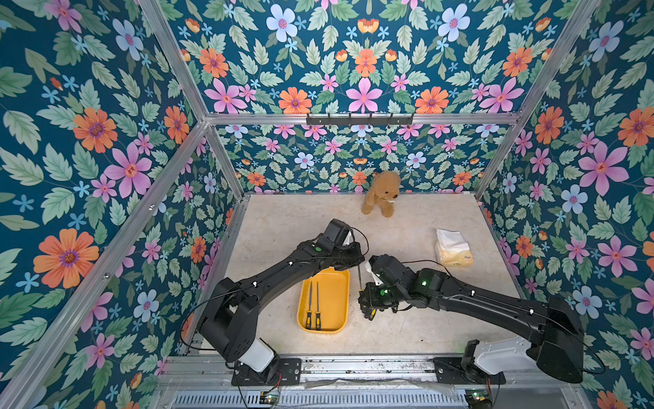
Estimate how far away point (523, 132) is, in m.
0.968
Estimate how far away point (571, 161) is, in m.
0.757
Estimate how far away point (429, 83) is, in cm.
86.7
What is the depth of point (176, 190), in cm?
83.7
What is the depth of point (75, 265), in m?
0.524
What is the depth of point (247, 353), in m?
0.536
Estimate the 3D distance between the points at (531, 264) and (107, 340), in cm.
130.5
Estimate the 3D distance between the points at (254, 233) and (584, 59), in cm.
126.4
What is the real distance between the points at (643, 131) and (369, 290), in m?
0.744
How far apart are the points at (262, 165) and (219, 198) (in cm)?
23.8
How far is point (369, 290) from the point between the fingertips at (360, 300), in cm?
10.9
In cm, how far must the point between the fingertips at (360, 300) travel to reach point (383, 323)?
16.1
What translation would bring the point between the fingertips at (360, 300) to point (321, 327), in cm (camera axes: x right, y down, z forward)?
-12.8, 11.2, 7.0
